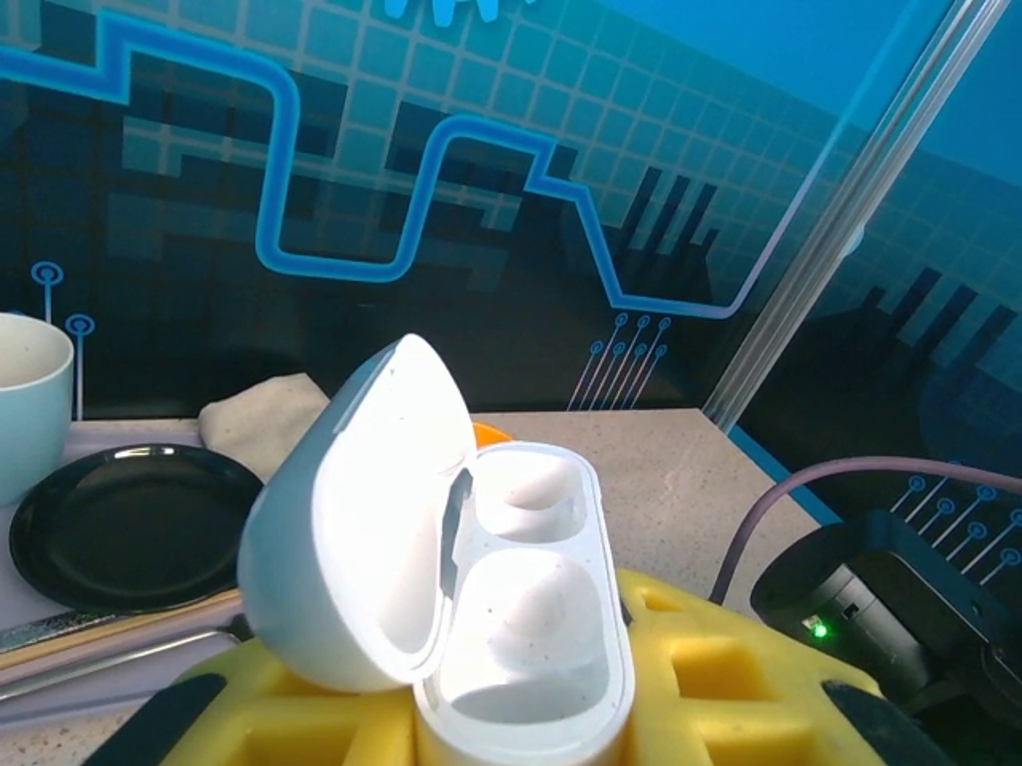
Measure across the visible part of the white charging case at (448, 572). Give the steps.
Real size ≈ 4.1 cm
Edge pixels: (291, 456), (630, 707)
Apparent size = √((630 - 291)² + (707 - 456)²) = 422 px
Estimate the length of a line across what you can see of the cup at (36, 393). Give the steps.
Real size ≈ 10.5 cm
Edge pixels: (36, 319), (36, 482)
Apparent size = 482 - 319 = 163 px
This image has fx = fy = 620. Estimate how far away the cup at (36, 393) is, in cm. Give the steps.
Depth = focal length × real size / apparent size = 620 × 10.5 / 163 = 39.9 cm
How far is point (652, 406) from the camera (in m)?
0.859
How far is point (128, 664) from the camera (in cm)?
34.3
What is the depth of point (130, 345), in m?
0.470
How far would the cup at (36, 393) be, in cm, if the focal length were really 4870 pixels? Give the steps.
Depth = focal length × real size / apparent size = 4870 × 10.5 / 163 = 313.7 cm
